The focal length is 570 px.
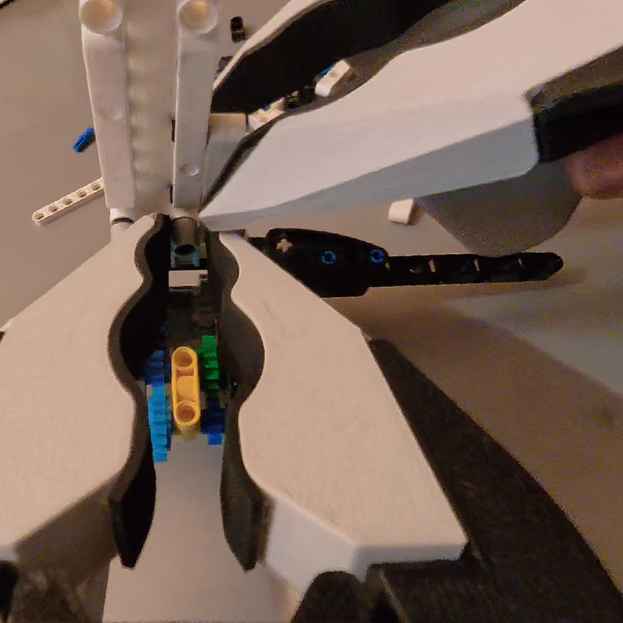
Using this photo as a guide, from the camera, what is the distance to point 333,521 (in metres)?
0.070

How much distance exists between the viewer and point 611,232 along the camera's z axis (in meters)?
0.240

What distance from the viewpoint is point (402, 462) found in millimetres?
79

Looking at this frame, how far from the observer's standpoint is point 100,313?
9.5cm

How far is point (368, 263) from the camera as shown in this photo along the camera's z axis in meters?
0.182

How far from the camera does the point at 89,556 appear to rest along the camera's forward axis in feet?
0.217

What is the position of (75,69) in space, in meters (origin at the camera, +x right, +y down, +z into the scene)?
(-0.151, -0.155, 0.330)

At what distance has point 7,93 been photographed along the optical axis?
1.060 ft

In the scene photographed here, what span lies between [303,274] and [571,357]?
9.9 cm

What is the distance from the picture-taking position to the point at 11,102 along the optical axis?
31.7 centimetres

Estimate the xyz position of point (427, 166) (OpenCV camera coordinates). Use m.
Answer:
(0.018, -0.025, 0.101)

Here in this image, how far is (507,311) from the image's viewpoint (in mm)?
224

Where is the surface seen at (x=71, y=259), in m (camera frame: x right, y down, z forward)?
(-0.114, -0.025, 0.248)
